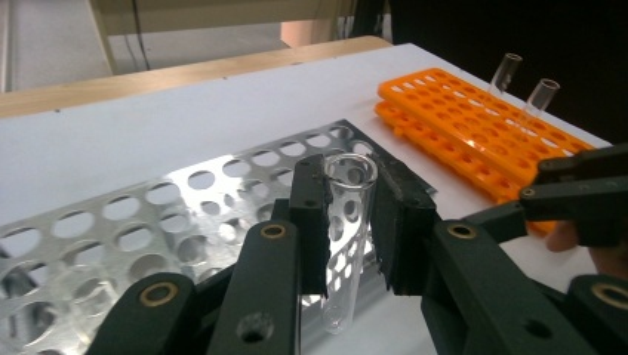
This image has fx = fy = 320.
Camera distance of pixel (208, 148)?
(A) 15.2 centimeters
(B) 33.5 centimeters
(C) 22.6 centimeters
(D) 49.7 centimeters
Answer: (B)
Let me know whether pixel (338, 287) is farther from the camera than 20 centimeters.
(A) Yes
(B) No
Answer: (B)
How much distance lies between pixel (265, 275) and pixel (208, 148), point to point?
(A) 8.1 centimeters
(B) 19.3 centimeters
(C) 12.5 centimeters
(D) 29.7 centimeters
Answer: (D)
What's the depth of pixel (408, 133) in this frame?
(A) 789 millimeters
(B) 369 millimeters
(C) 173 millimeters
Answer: (B)
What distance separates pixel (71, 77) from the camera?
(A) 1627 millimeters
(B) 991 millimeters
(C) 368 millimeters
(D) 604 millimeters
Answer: (A)
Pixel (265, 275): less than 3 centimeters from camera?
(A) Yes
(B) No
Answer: (B)
